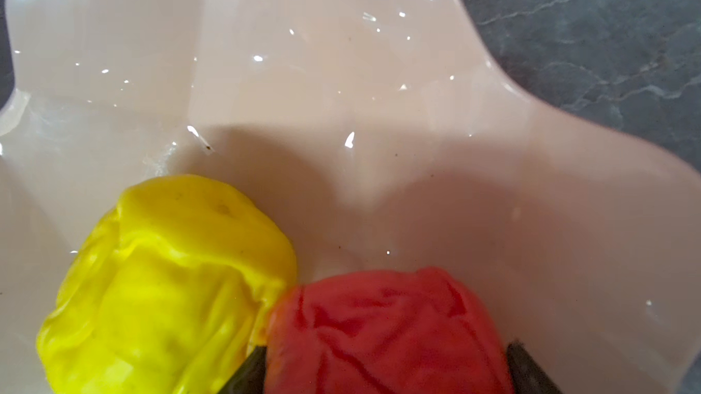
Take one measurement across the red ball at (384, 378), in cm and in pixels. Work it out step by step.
Real size ≈ 5.2 cm
Opposite edges: (266, 378), (510, 378)
Size in pixels = 510 − 266 = 244 px
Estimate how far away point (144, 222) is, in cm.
9.6
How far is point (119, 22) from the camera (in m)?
0.109
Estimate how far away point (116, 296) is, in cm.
9.0
